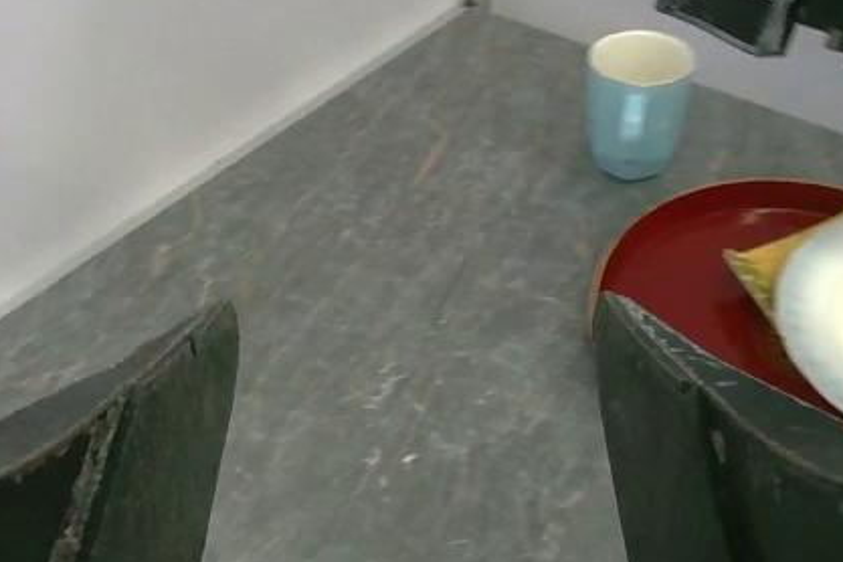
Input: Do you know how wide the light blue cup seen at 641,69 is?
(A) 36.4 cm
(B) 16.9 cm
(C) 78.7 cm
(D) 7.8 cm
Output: (D)
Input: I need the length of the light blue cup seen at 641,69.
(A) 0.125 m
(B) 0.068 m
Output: (A)
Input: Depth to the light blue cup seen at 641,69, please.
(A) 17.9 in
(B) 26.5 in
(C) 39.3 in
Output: (B)
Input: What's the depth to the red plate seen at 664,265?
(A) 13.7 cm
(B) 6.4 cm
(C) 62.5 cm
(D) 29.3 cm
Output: (C)
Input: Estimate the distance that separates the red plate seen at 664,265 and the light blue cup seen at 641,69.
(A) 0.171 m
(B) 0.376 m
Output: (A)
